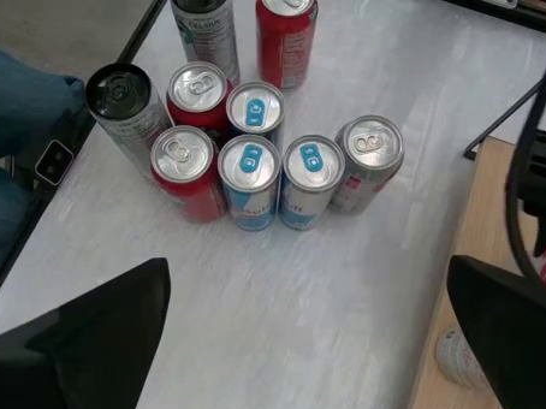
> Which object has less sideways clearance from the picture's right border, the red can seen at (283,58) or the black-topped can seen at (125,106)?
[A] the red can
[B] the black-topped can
[A] the red can
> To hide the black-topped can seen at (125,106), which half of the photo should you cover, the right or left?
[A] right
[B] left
[B] left
